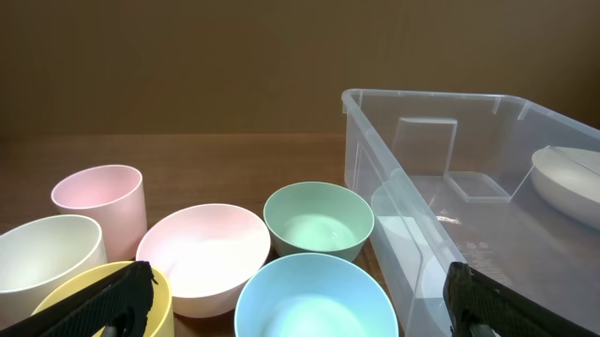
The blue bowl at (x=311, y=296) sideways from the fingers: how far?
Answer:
Right 0.010 m.
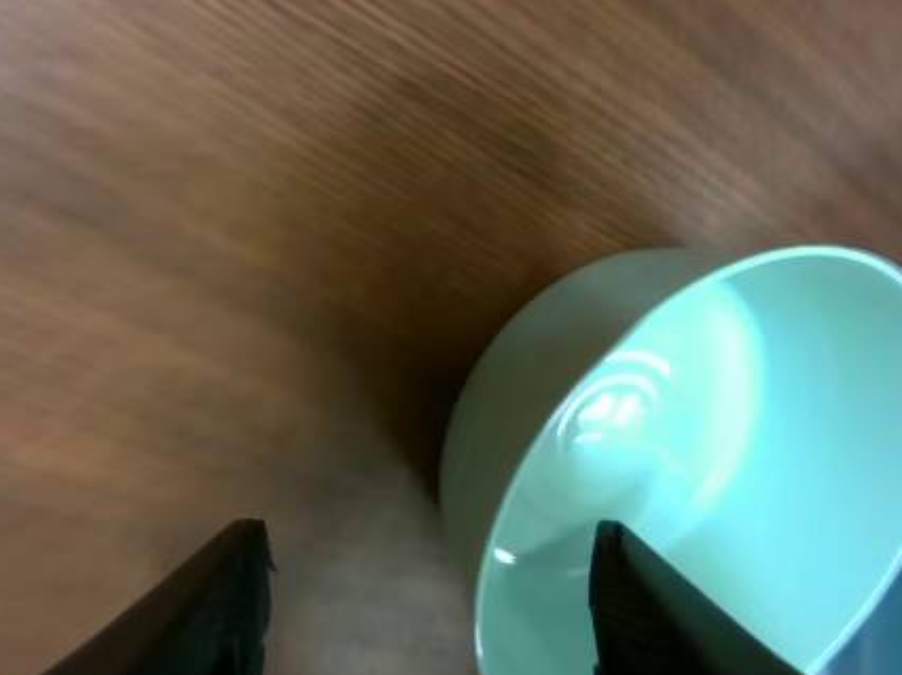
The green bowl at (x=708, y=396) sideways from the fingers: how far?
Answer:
Right 0.076 m.
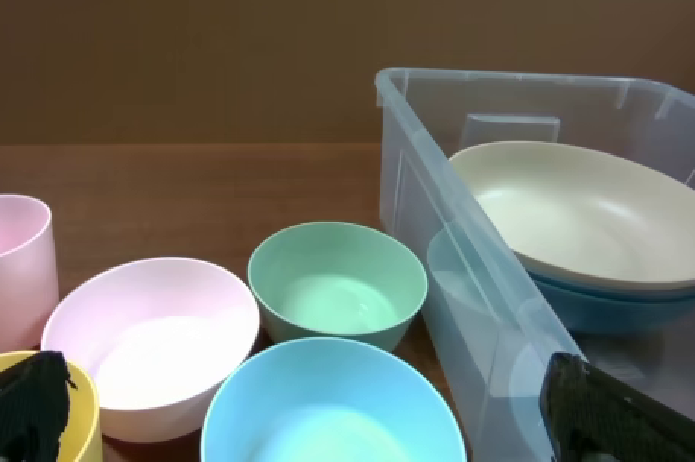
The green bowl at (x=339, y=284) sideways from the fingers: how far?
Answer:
Right 0.024 m.
